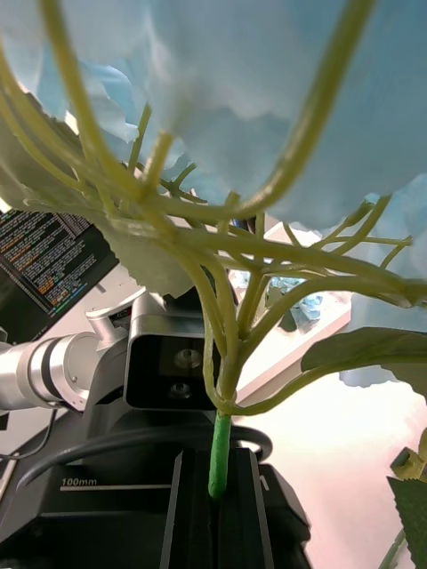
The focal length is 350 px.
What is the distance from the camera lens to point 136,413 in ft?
0.54

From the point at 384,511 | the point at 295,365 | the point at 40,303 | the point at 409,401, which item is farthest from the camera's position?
the point at 40,303

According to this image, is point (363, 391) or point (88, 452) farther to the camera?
point (363, 391)

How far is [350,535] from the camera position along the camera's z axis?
1.160 ft

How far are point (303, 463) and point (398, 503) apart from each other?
0.771ft

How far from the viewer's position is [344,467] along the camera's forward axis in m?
0.41

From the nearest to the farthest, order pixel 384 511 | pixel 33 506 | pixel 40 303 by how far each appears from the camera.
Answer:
1. pixel 33 506
2. pixel 384 511
3. pixel 40 303

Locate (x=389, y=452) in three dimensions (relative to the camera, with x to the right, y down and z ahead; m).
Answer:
(0.202, 0.188, 0.389)

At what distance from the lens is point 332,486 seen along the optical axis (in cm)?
40.0

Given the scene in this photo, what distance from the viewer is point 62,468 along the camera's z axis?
0.14 metres

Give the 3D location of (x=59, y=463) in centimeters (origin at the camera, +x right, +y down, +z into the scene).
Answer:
(-6.0, 7.1, 13.8)

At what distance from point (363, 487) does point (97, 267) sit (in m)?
1.69

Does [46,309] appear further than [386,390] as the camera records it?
Yes

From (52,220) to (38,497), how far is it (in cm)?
179.7

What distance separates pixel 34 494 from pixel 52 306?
1753 mm

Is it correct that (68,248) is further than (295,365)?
Yes

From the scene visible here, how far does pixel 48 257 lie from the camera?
67.37 inches

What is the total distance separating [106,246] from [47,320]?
481 millimetres

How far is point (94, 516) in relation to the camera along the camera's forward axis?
12.0 cm

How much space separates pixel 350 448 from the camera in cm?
41.9

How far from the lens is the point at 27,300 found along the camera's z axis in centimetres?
166.0

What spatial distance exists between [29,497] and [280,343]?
0.54 m

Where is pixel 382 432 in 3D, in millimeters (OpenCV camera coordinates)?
(205, 174, 410)
